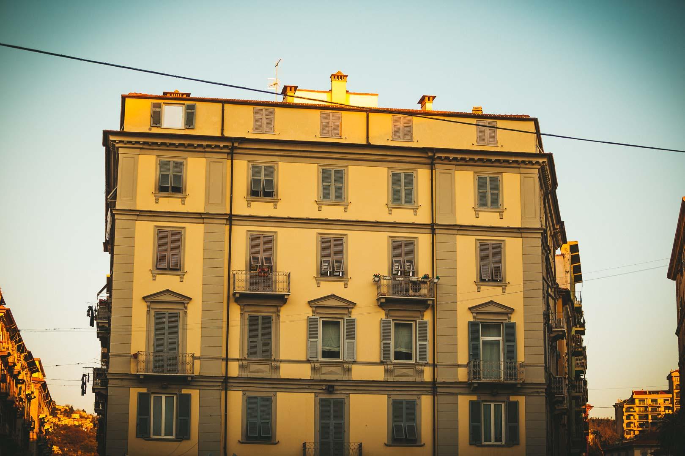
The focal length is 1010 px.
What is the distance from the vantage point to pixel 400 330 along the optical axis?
47.1 m

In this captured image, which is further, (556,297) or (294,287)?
(556,297)

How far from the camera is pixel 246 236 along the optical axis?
153 ft

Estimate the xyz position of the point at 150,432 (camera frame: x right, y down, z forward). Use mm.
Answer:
(-8394, 8950, 44188)

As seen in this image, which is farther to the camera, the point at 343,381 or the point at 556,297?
the point at 556,297

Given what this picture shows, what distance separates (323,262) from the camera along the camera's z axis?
4697 centimetres

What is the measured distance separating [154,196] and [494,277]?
16362 millimetres

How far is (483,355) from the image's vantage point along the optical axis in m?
47.0

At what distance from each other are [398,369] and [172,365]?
405 inches

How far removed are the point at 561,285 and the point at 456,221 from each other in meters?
28.9

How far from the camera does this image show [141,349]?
44.8 m

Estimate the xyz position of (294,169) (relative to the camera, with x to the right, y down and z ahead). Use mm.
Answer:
(-2289, -2769, 47719)

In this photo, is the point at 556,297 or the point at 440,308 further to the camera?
the point at 556,297

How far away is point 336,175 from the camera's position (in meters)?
48.1

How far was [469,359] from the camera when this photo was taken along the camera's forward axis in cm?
4684

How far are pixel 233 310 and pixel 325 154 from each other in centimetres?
863

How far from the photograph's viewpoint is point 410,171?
159ft

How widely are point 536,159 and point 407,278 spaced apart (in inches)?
349

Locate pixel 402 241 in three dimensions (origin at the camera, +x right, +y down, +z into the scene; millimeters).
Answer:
(2832, 630, 47781)

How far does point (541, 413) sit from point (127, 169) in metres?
22.2

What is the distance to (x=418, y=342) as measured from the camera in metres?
46.8
